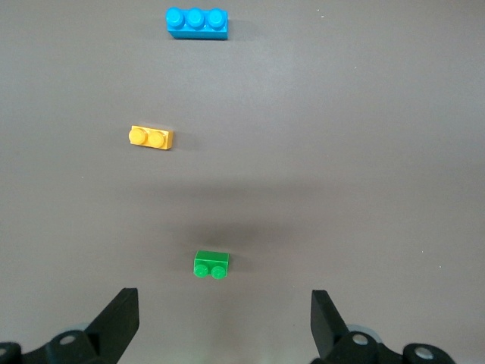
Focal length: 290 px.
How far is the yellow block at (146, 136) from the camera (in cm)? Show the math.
Real size ≈ 7.0 cm
Opposite edges: (129, 134), (171, 140)
Size in the image = √((171 - 129)² + (140 - 134)²) = 42 px
Distance from the camera = focal length · real size / size in the image = 290 · 7.0 / 42 = 48.3 cm
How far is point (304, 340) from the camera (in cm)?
63.9
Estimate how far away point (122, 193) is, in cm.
55.9
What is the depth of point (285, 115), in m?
0.528
